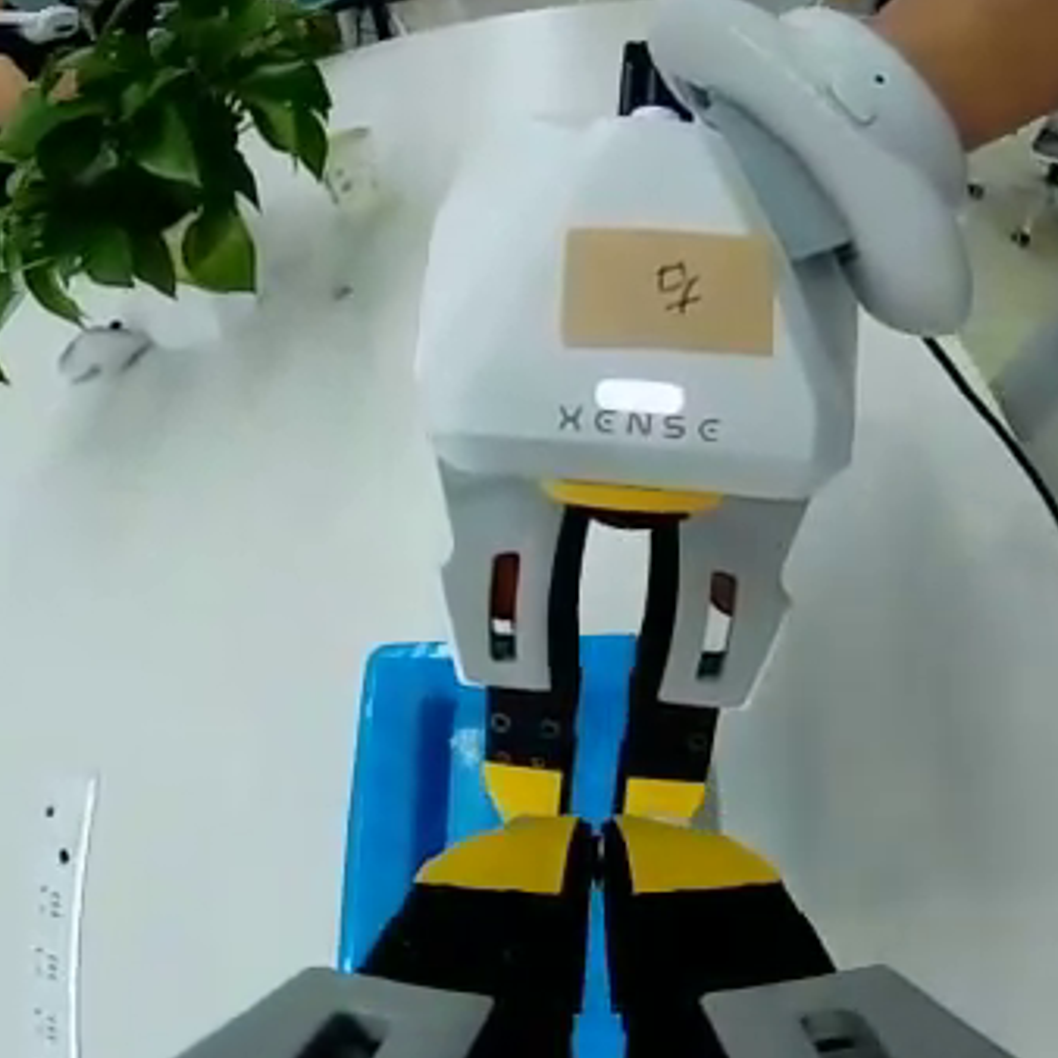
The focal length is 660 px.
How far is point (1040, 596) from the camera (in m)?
0.298
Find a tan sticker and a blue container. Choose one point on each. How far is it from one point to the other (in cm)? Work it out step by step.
Tan sticker: pixel (646, 289), depth ≈ 8.0 cm
Blue container: pixel (414, 796), depth ≈ 27.2 cm
Gap in the image plane ≈ 17.7 cm
Depth gap = 27.2 - 8.0 = 19.2 cm
Straight-line distance = √(gap in the image plane² + depth gap²) = √(17.7² + 19.2²) = 26.1 cm
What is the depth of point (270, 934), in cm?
24.0
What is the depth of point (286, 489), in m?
0.399
